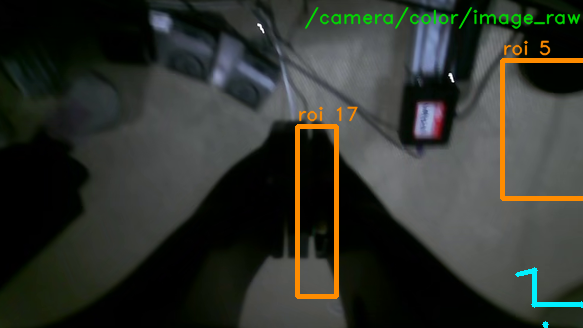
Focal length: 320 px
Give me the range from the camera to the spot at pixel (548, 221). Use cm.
26.9 cm
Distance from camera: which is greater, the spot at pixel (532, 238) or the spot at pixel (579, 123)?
The spot at pixel (532, 238)
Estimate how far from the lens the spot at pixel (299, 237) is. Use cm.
9.8 cm
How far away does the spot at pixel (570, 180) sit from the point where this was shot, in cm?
24.6 cm
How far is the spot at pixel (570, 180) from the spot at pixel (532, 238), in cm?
6.2 cm
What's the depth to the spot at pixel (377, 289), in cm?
6.5 cm
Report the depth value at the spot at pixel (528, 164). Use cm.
24.3 cm
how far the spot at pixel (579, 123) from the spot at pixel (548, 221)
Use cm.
9.2 cm
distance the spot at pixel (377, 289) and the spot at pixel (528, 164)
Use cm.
24.4 cm
